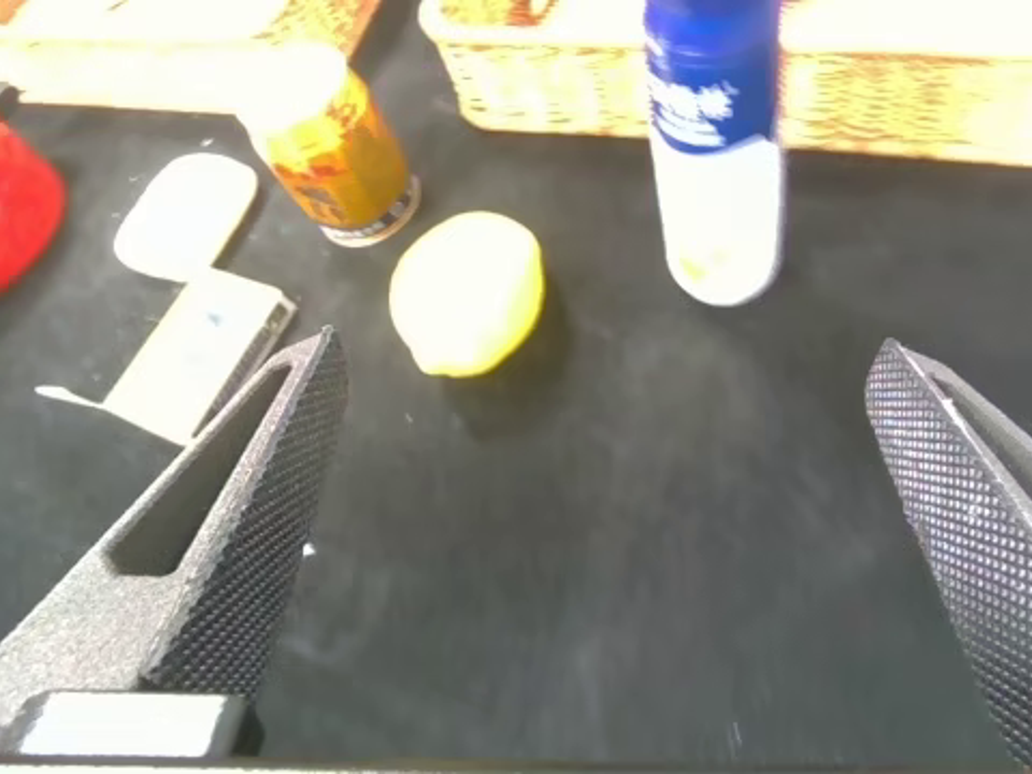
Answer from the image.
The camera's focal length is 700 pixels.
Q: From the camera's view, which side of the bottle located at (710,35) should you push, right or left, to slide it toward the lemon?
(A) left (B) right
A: (B)
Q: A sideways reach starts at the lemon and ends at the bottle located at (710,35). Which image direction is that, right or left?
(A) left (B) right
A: (B)
